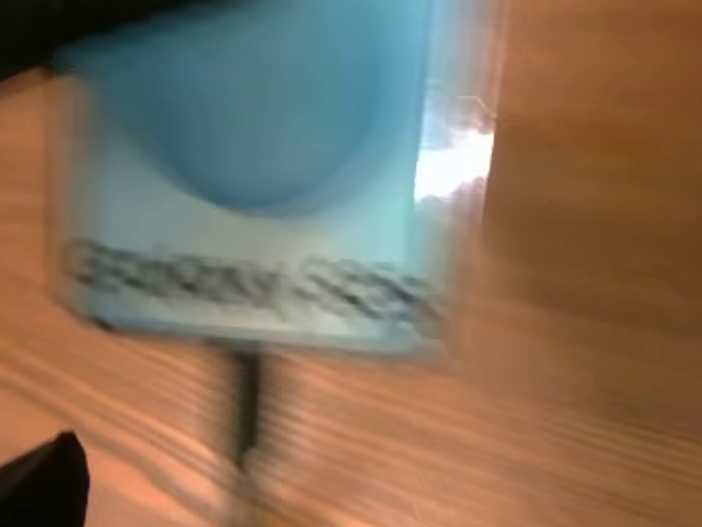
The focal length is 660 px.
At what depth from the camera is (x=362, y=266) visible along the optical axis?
0.123 m

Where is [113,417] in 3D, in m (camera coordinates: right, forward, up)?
(-0.162, 0.474, -0.105)

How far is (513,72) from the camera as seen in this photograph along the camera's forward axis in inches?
12.16

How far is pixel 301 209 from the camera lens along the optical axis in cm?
12.3

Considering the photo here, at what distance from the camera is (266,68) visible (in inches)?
4.76

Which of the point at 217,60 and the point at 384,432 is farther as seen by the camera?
the point at 384,432

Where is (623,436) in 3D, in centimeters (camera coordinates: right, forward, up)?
(12.4, 29.5, -7.8)

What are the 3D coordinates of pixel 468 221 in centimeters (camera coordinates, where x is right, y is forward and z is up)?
(5.9, 32.7, 2.1)

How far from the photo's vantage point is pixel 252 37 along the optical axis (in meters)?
0.121

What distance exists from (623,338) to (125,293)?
0.233 metres

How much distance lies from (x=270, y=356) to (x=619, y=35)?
256mm

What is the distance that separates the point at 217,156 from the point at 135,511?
1.342 feet

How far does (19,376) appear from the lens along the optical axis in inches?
20.78

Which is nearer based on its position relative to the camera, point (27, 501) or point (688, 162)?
point (27, 501)

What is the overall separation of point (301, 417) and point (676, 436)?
0.202 meters

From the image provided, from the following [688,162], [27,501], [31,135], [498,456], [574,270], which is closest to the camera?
[27,501]

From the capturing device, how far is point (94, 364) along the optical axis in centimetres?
48.0

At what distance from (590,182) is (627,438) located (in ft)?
0.385

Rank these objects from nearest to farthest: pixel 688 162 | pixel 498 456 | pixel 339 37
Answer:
pixel 339 37 < pixel 688 162 < pixel 498 456

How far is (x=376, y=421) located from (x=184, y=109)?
0.267 meters

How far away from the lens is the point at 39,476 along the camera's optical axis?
8.8 cm

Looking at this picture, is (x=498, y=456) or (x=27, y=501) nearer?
(x=27, y=501)

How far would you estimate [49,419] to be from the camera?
1.679 feet
